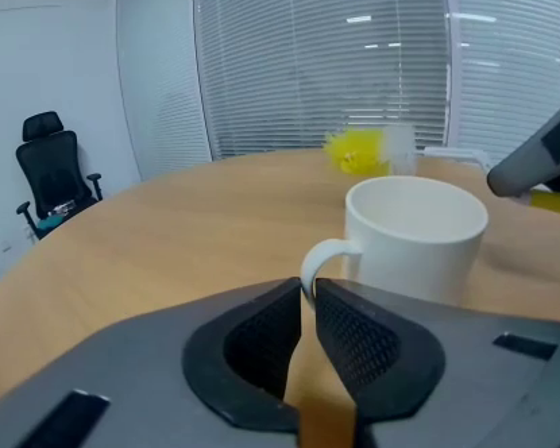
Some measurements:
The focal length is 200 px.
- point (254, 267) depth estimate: 212 mm
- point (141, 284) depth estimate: 202 mm
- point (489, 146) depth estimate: 421 mm
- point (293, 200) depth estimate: 334 mm
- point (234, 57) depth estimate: 704 mm
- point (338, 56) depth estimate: 523 mm
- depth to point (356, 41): 465 mm
